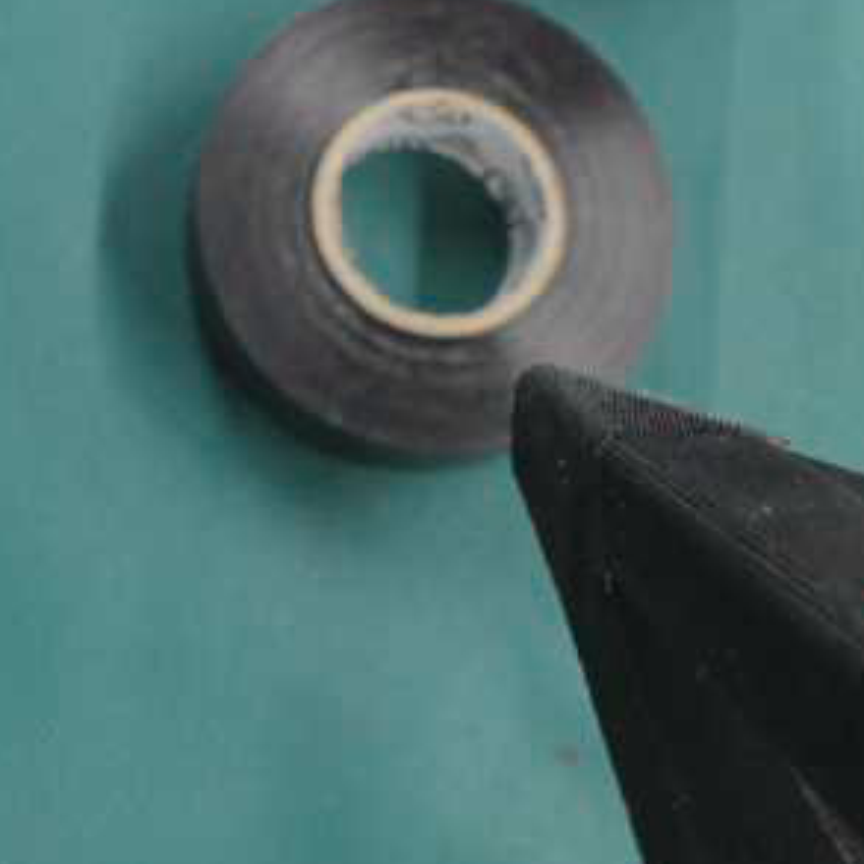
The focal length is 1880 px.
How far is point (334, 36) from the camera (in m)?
0.274
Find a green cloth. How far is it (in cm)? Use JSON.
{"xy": [216, 688], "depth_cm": 26.8}
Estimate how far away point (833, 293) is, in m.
0.295
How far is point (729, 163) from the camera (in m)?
0.298
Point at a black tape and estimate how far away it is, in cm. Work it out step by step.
Position in the image: (473, 75)
Endpoints: (206, 143), (660, 303)
Apparent size = sqrt((660 - 206)**2 + (303 - 143)**2) = 481 px
Real size ~ 6.9 cm
Distance = focal length * real size / apparent size = 1880 * 6.9 / 481 = 27.0 cm
